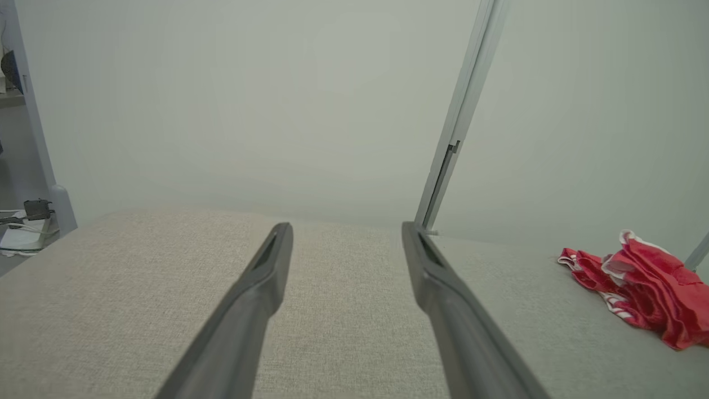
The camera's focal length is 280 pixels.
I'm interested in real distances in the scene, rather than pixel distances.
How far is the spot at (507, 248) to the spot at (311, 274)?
38.1 cm
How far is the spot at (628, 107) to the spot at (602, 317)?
66.7 cm
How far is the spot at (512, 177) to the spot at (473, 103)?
24.9 cm
